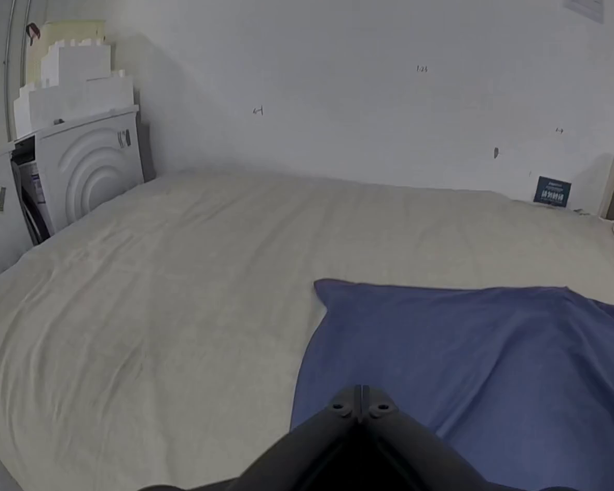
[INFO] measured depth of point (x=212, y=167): 1336 millimetres
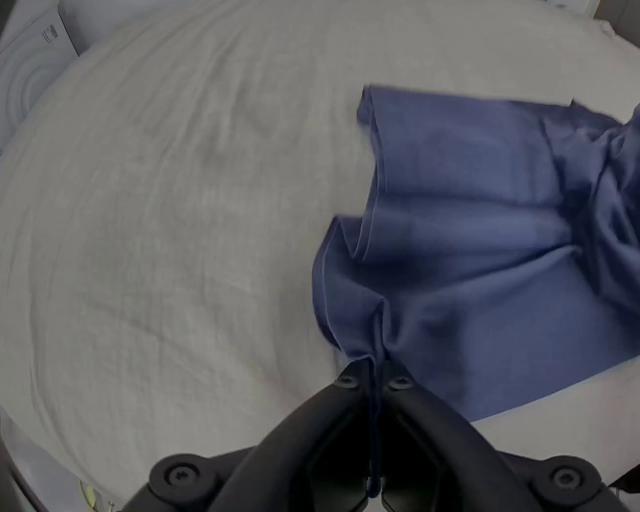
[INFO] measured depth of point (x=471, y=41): 234 millimetres
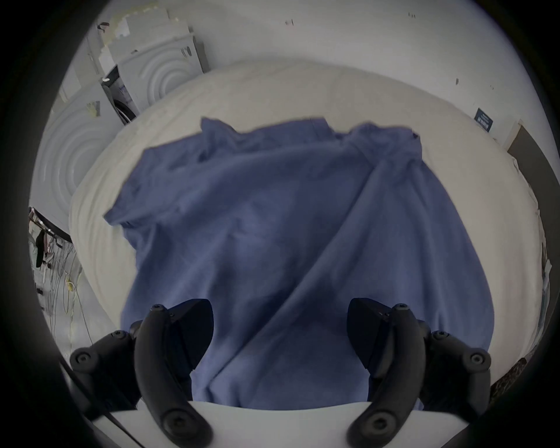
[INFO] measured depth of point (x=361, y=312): 92 millimetres
